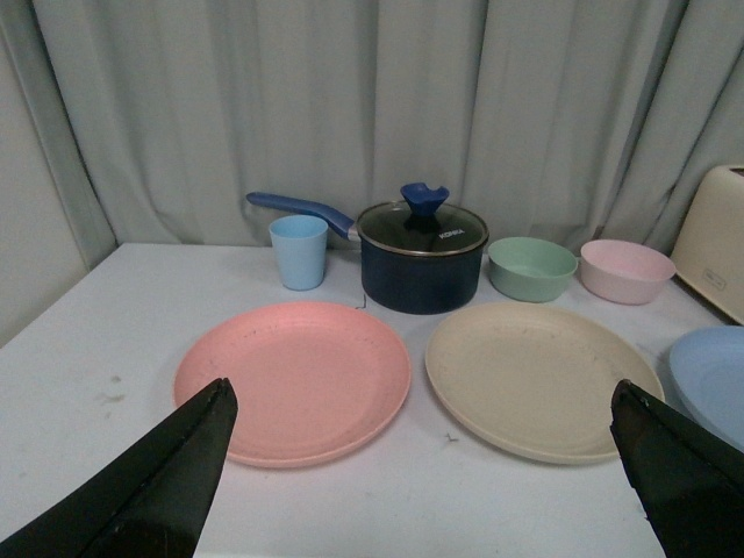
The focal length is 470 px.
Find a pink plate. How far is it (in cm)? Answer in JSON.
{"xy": [319, 372], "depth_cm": 48.3}
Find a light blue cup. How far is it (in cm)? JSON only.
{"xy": [298, 235], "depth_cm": 63.6}
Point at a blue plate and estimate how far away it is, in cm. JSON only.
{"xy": [706, 359], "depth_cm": 50.2}
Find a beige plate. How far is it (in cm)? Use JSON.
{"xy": [526, 372], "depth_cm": 48.0}
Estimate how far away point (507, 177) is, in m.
0.638
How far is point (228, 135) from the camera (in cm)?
61.7
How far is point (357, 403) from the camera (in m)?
0.445
